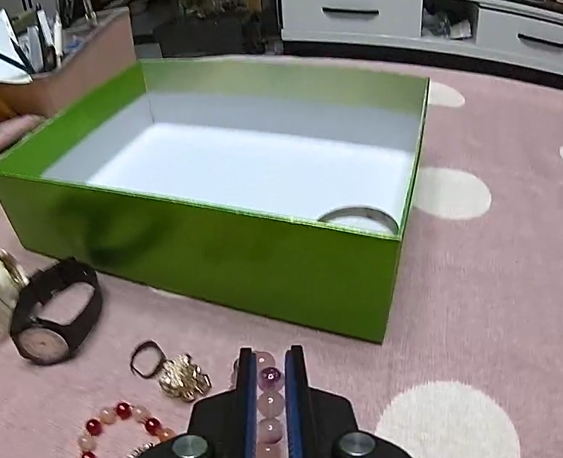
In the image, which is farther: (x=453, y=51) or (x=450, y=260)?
(x=453, y=51)

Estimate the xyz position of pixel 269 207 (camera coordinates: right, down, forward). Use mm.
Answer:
(-8, -15, 315)

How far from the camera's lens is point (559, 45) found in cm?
146.0

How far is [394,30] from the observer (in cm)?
166.1

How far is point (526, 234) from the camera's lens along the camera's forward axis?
281mm

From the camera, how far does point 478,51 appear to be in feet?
5.277

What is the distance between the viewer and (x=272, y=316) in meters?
0.238

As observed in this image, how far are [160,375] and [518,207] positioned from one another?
0.283 m

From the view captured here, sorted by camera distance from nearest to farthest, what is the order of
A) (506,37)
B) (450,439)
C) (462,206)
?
(450,439), (462,206), (506,37)

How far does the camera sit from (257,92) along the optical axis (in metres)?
0.378

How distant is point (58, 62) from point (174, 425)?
18.94 inches

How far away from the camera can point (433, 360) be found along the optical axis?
0.212 m

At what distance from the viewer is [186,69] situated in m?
0.386

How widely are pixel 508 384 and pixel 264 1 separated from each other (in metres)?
2.004

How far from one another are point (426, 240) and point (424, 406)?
124 mm

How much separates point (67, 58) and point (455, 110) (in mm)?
459

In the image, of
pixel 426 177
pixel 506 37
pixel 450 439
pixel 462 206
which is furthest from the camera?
pixel 506 37

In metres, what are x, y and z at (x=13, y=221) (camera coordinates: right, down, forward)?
(-0.197, -0.008, 0.278)

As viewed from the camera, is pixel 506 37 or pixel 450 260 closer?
pixel 450 260

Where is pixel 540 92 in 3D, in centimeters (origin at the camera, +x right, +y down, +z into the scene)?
(33.5, -18.0, 47.3)

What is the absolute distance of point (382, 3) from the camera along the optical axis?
1.596 m

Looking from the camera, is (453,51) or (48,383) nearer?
(48,383)

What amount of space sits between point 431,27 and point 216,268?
1.810 m
